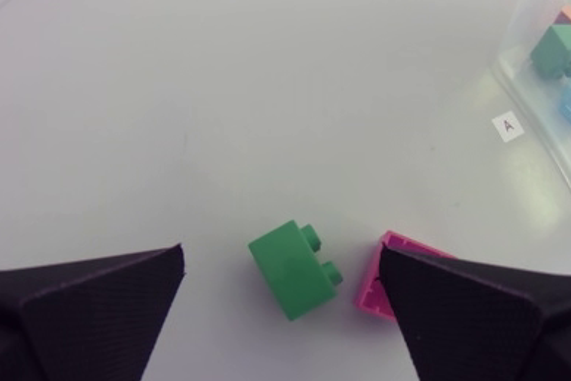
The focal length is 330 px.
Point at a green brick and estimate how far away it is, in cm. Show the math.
Pixel: (295, 270)
Endpoints: (275, 229), (319, 305)
Span in pixels = sqrt((319 - 275)**2 + (305 - 229)**2) = 88 px
Real span ~ 3.3 cm
Distance = focal length * real span / span in pixels = 330 * 3.3 / 88 = 12.4 cm
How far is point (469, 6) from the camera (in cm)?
18.3
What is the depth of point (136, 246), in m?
0.15
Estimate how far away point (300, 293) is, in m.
0.11
